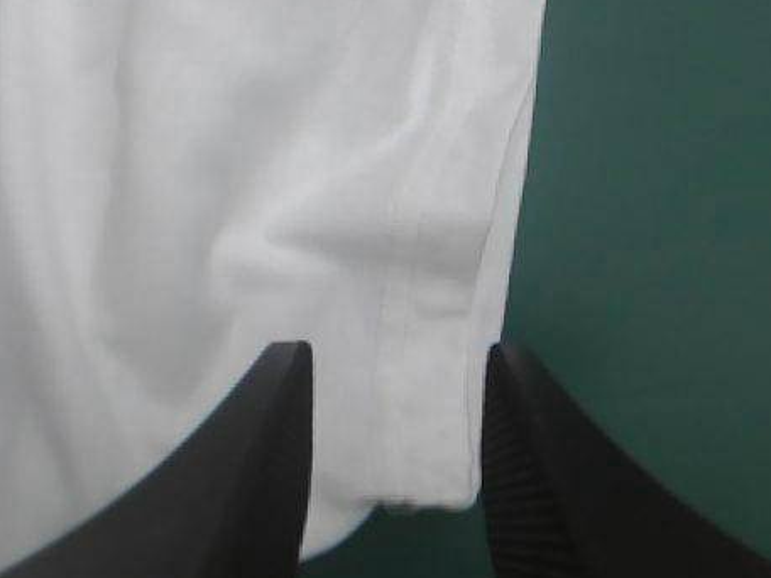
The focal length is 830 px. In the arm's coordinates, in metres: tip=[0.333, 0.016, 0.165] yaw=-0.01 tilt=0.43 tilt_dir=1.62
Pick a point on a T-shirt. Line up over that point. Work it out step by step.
T-shirt: at (156, 158)
Spot straight below the gripper: (400, 338)
Offset right in the image: about -0.058 m
Offset up in the image: about 0.042 m
Image right, in the arm's axes = (cos(yaw), sin(yaw)) = (cos(-0.01), sin(-0.01)) = (1.000, -0.010)
Image up, in the arm's axes = (-sin(yaw), cos(yaw)) = (0.010, 1.000)
Move = offset right * image right + offset up * image up = -0.058 * (1.000, -0.010) + 0.042 * (0.010, 1.000) = (-0.058, 0.043) m
Target = tip + move = (0.333, 0.016) + (-0.058, 0.043) = (0.275, 0.059) m
Length of the move = sqrt((-0.058)^2 + 0.043^2) = 0.072 m
Lined up before moving (within 0.02 m)? 0.072 >= 0.02, so no
